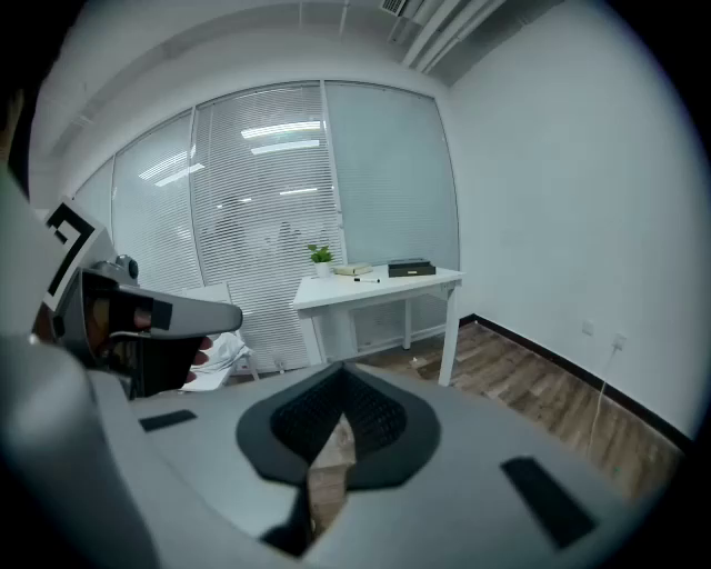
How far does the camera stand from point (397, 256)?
1276 mm

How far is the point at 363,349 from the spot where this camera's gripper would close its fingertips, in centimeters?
134.5

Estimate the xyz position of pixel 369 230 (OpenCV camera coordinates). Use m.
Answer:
(0.130, -0.390, 1.195)

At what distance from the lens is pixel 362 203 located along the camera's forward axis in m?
1.147

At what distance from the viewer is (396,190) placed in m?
1.171

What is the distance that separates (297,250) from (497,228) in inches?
60.91

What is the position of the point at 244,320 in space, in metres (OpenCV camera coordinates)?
(-0.811, 0.281, 1.136)

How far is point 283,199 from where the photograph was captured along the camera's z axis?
1.027m

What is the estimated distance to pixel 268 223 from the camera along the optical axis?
1039 mm

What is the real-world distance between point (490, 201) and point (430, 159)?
61.2 centimetres

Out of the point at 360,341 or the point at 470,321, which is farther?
the point at 470,321

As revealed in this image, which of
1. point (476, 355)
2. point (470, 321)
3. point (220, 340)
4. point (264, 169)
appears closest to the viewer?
point (220, 340)

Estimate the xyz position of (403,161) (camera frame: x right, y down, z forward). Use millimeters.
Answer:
(416, -973, 1133)

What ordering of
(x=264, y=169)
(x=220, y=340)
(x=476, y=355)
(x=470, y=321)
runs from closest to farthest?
1. (x=220, y=340)
2. (x=264, y=169)
3. (x=476, y=355)
4. (x=470, y=321)

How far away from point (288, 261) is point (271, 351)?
74.1 centimetres

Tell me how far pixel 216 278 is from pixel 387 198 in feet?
4.599

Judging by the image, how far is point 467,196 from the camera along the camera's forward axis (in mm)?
1213

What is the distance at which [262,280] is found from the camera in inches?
43.61

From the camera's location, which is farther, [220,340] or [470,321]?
[470,321]

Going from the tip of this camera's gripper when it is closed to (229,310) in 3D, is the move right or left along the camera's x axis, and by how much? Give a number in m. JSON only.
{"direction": "left", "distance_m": 0.104}

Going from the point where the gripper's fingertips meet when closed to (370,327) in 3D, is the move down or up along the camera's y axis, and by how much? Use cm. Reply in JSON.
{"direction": "down", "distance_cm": 30.0}

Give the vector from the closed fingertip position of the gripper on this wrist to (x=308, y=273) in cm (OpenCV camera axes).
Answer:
(-30.0, -12.2, 105.7)

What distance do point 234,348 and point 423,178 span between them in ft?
5.923

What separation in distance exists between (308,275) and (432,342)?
1.212 metres

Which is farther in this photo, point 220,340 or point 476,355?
point 476,355

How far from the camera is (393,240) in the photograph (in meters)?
1.246

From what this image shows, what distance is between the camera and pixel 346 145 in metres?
1.030
